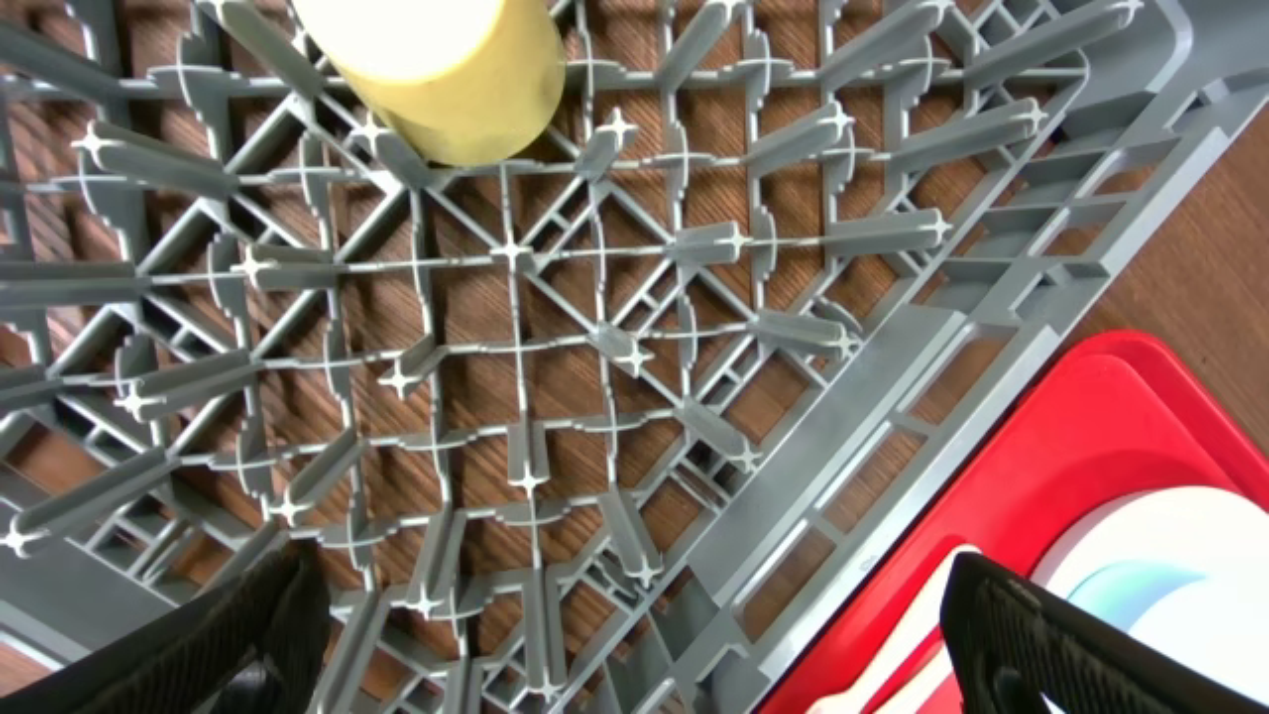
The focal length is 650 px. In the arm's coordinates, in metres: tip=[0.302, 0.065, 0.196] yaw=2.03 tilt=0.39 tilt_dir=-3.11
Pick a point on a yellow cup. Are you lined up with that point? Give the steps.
Yellow cup: pixel (451, 62)
Going straight down, the gripper lands at: (555, 385)
Gap right in the picture ≈ -0.034 m
Gap up in the picture ≈ 0.103 m
Picture right, in the arm's axes = (cos(yaw), sin(yaw)) = (cos(2.03), sin(2.03)) = (-0.443, 0.896)
Picture up, in the arm's axes = (-sin(yaw), cos(yaw)) = (-0.896, -0.443)
Move = gap right * picture right + gap up * picture up = -0.034 * (-0.443, 0.896) + 0.103 * (-0.896, -0.443) = (-0.077, -0.076) m
Target = tip + move = (0.302, 0.065) + (-0.077, -0.076) = (0.225, -0.011) m
Distance to move = sqrt((-0.077)^2 + (-0.076)^2) = 0.108 m
Lined up (within 0.02 m)? 0.108 >= 0.02, so no
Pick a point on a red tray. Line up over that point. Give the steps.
Red tray: pixel (1121, 429)
Going straight down, the gripper lands at: (555, 385)
Gap right in the picture ≈ 0.317 m
Gap up in the picture ≈ -0.029 m
Picture right, in the arm's axes = (cos(yaw), sin(yaw)) = (cos(2.03), sin(2.03)) = (-0.443, 0.896)
Picture up, in the arm's axes = (-sin(yaw), cos(yaw)) = (-0.896, -0.443)
Move = gap right * picture right + gap up * picture up = 0.317 * (-0.443, 0.896) + (-0.029) * (-0.896, -0.443) = (-0.114, 0.297) m
Target = tip + move = (0.302, 0.065) + (-0.114, 0.297) = (0.188, 0.362) m
Distance to move = sqrt((-0.114)^2 + 0.297^2) = 0.318 m
Lined up before the move (within 0.02 m)? 0.318 >= 0.02, so no
